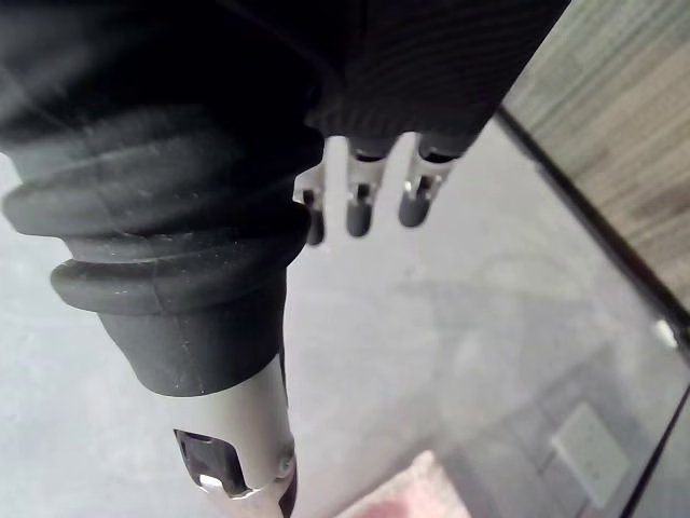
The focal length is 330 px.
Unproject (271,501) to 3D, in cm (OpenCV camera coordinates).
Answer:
(-1.9, 6.7, 9.6)

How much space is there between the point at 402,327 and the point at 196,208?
1.260 feet

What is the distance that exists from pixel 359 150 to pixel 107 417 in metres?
0.295

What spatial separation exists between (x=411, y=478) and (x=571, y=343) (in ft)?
1.171

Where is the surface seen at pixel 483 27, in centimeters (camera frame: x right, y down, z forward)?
(2.9, -4.8, 6.4)

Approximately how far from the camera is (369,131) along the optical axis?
9.6 cm

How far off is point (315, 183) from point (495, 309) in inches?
16.41

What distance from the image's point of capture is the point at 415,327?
1.377 feet

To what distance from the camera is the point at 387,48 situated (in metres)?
0.065

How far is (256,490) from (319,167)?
0.133 meters

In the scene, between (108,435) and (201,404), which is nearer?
(201,404)

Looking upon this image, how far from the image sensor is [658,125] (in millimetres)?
518

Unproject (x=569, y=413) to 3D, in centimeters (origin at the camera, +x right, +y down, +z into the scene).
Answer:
(31.8, 19.3, 44.5)

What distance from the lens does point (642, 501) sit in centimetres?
42.6

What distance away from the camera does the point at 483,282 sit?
0.502 meters

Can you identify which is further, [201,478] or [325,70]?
[201,478]

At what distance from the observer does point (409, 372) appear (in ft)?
1.269

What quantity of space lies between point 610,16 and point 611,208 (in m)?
0.319

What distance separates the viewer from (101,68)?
0.039 m

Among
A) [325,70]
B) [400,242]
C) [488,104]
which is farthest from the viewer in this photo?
[400,242]

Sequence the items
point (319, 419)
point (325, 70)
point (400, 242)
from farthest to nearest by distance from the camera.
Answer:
point (400, 242) → point (319, 419) → point (325, 70)

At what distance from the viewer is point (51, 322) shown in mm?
284

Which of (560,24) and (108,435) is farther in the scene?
(560,24)
